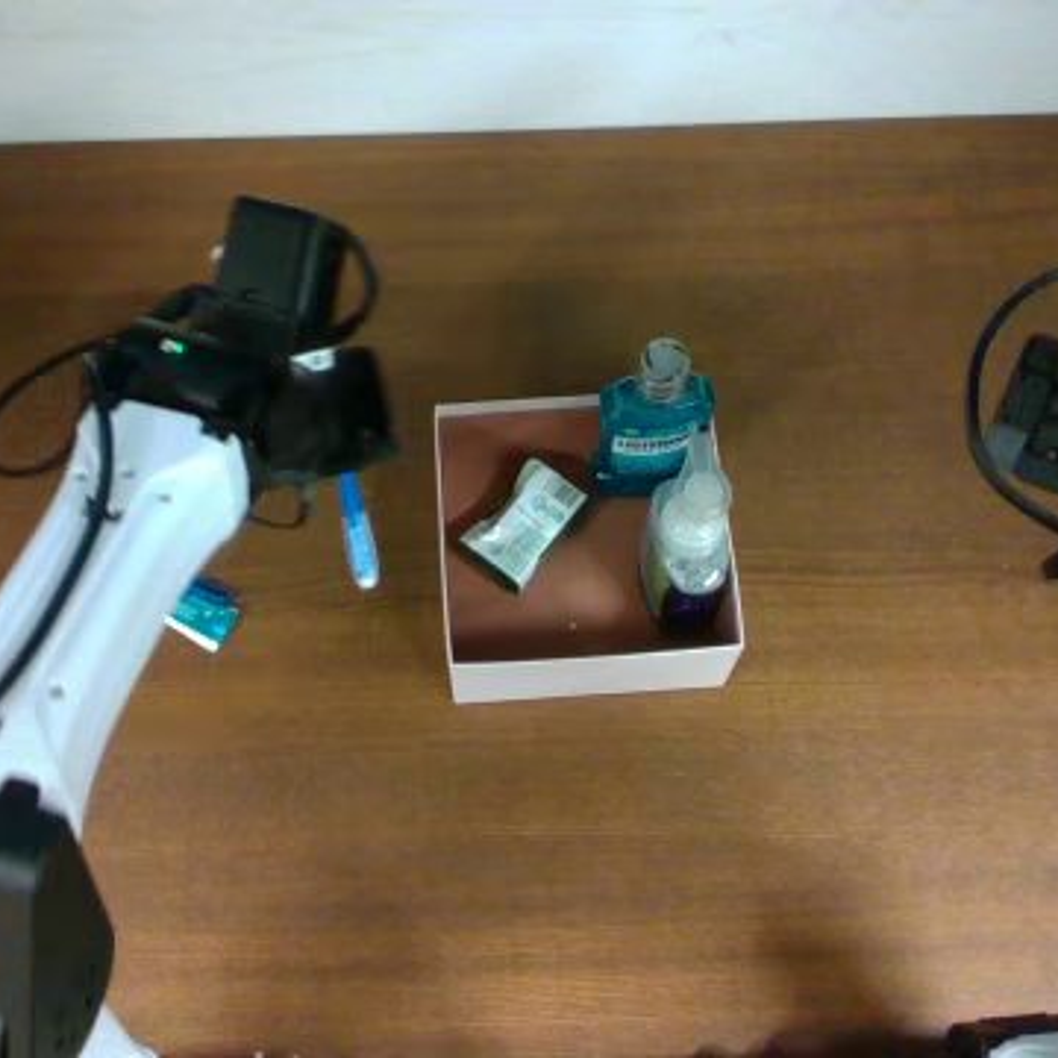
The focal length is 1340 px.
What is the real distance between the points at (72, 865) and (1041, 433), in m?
0.47
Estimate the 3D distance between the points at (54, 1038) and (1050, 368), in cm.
52.5
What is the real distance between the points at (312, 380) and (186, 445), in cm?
16.8
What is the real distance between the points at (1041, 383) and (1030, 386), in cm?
0.5
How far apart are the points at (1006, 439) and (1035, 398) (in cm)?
2.6
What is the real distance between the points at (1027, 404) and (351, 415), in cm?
35.0
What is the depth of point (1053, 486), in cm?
63.8
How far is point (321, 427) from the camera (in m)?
0.69
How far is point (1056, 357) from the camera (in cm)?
64.9
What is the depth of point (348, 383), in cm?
74.0
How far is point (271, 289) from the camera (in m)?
0.62
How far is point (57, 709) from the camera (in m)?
0.46
